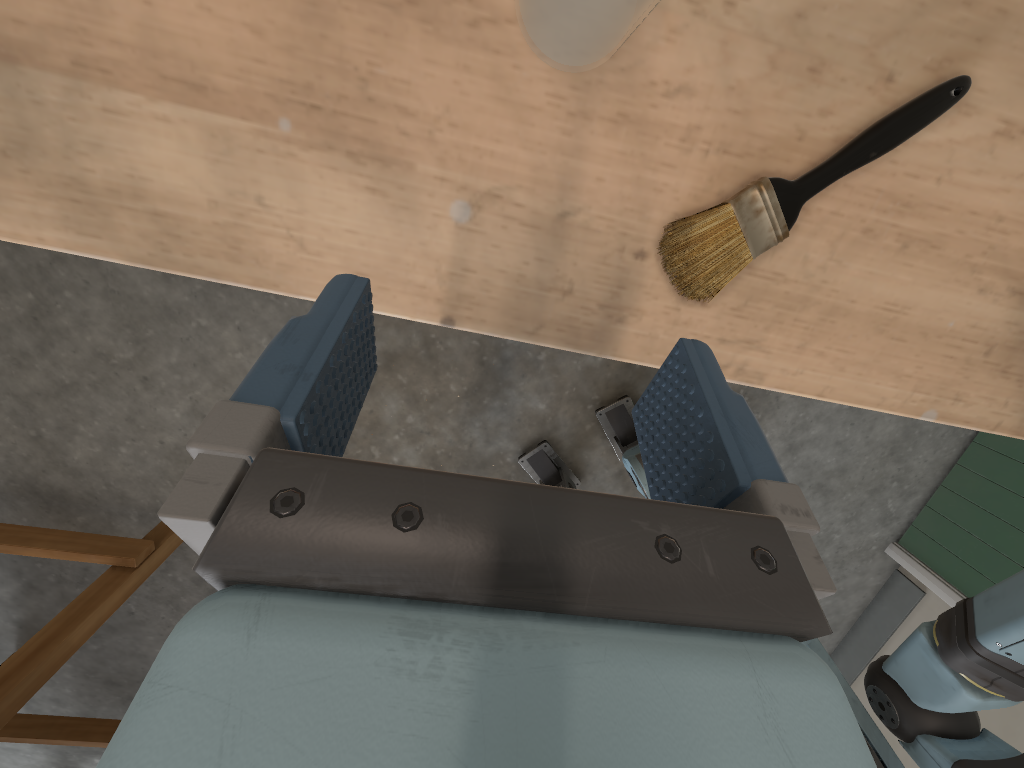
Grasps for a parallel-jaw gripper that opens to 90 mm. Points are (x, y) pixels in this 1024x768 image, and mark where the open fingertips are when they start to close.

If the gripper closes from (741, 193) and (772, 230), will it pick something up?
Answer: No

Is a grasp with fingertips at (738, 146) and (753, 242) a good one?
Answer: No

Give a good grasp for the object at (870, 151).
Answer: [[750, 166], [771, 255]]

